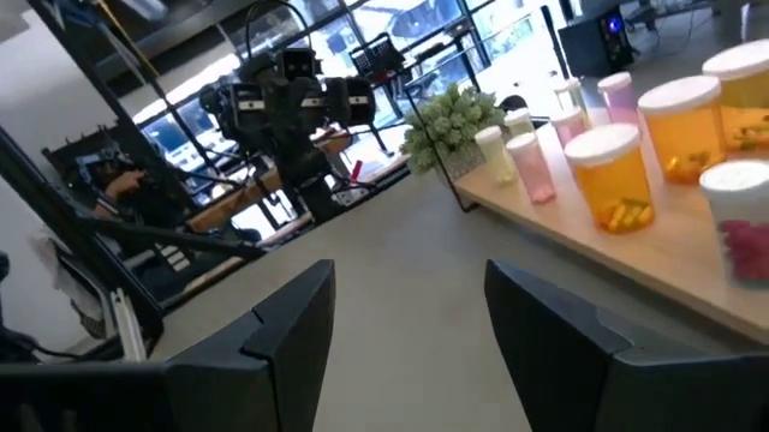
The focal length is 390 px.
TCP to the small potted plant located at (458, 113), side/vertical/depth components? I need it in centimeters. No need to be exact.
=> 9 right, 0 up, 43 forward
